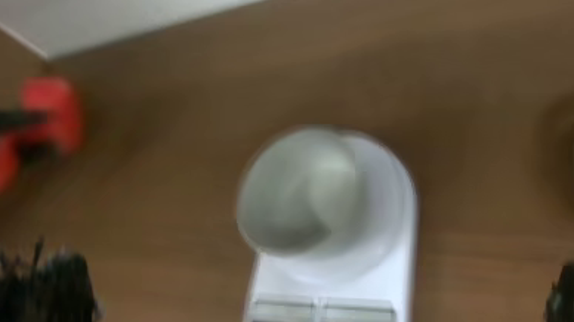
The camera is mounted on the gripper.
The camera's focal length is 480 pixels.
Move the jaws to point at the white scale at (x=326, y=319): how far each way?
Slide 0.2 centimetres left and 26.1 centimetres down.
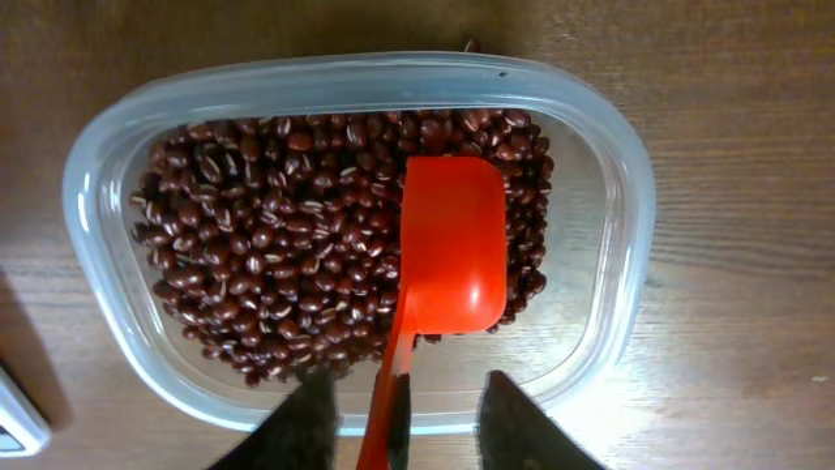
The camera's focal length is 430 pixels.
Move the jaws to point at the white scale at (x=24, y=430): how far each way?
Slide 22.4 centimetres left and 13.2 centimetres down.
